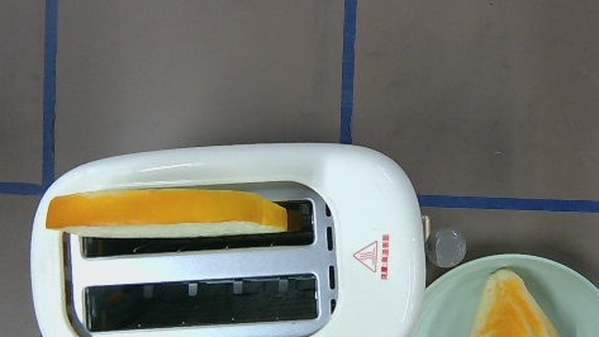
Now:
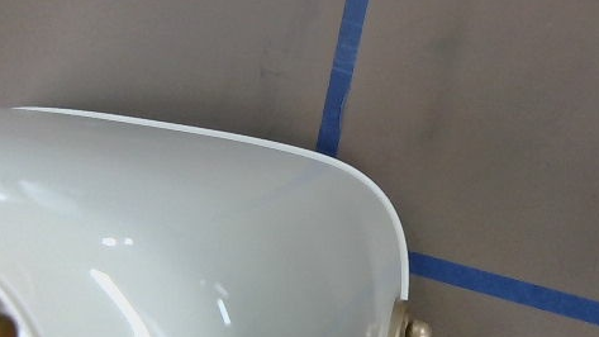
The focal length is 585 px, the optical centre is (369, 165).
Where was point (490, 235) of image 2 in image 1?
[440, 176]
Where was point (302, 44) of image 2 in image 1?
[322, 96]
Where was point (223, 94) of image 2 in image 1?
[281, 130]
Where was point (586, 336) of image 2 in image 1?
[497, 216]
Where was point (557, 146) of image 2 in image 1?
[463, 124]
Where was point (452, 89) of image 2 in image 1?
[406, 105]
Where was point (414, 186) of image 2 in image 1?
[396, 159]
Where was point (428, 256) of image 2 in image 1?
hidden
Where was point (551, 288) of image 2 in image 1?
[475, 196]
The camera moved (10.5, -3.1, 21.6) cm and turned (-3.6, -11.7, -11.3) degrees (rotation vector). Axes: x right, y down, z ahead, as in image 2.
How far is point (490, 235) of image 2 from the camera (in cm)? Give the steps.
Same point in image 1: (440, 176)
Lens distortion: small
Corrected for the turn = (440, 176) rotated by (3.6, 11.7, 11.3) degrees = (565, 166)
Disparity in x = 565 - 490 = 75 px
Pixels from centre = 565 - 369 = 196 px
Depth = (focal length * move right - pixels from centre * move ahead) / disparity = (585 * 10.5 - 196 * 21.6) / 75 = (6142.5 - 4233.6) / 75 = 1908.9 / 75 = 25.5 cm
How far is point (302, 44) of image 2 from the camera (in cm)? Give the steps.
Same point in image 1: (322, 96)
Lens distortion: small
Corrected for the turn = (322, 96) rotated by (3.6, 11.7, 11.3) degrees = (460, 62)
Disparity in x = 460 - 302 = 158 px
Pixels from centre = 460 - 369 = 91 px
Depth = (focal length * move right - pixels from centre * move ahead) / disparity = (585 * 10.5 - 91 * 21.6) / 158 = (6142.5 - 1965.6) / 158 = 4176.9 / 158 = 26.4 cm
